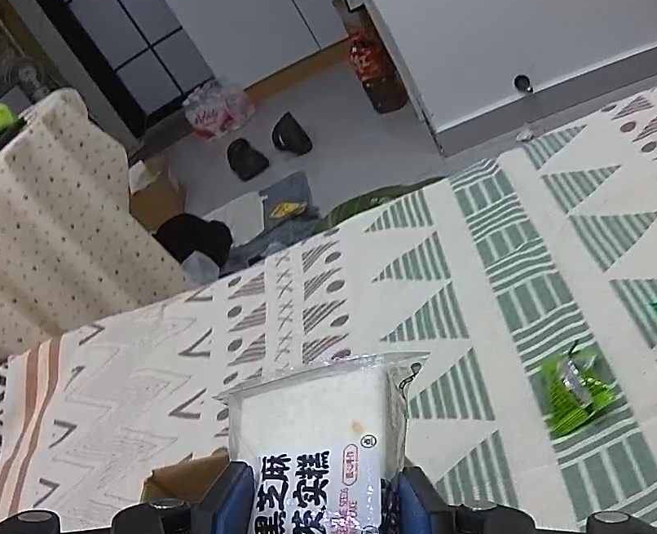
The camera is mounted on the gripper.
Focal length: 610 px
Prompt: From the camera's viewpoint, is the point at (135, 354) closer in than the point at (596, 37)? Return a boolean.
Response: True

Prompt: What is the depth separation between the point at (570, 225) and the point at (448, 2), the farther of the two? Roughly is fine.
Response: About 3 feet

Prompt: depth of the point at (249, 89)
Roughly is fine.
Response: About 9 feet

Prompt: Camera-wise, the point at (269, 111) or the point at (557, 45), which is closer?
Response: The point at (557, 45)

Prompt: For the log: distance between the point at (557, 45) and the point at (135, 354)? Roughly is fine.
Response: About 4 feet

